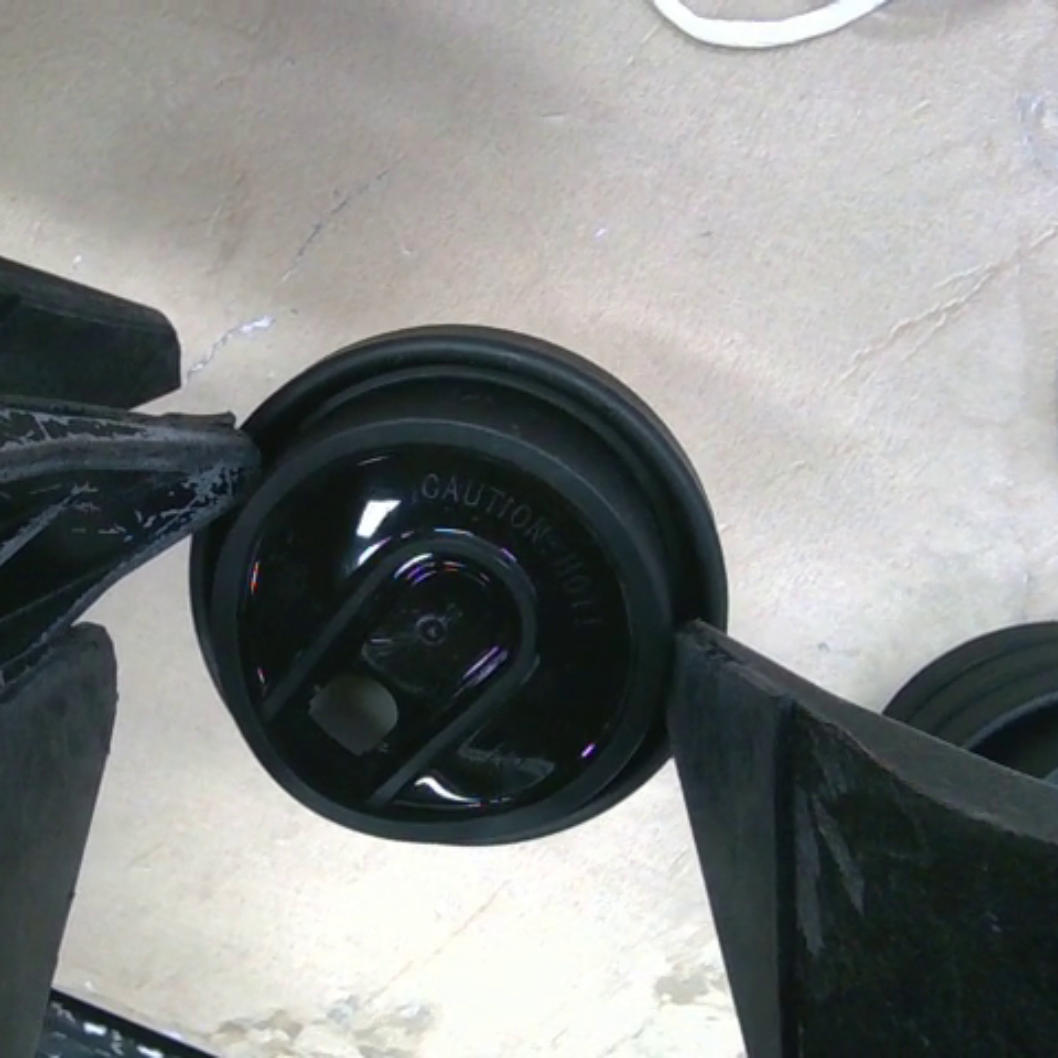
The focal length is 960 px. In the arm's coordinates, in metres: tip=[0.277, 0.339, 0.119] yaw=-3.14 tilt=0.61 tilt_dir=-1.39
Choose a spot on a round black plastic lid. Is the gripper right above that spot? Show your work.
Round black plastic lid: at (1052, 695)
Spot straight below the gripper: (388, 642)
Gap right in the image: about 0.147 m
Gap up in the image: about -0.041 m
Image right, in the arm's axes = (cos(yaw), sin(yaw)) = (cos(-3.14), sin(-3.14)) = (-1.000, -0.002)
Image up, in the arm's axes = (-sin(yaw), cos(yaw)) = (0.002, -1.000)
Move = gap right * image right + gap up * image up = 0.147 * (-1.000, -0.002) + (-0.041) * (0.002, -1.000) = (-0.147, 0.041) m
Target = tip + move = (0.277, 0.339) + (-0.147, 0.041) = (0.130, 0.380) m
Length of the move = sqrt((-0.147)^2 + 0.041^2) = 0.153 m
Lined up (within 0.02 m)? 0.153 >= 0.02, so no
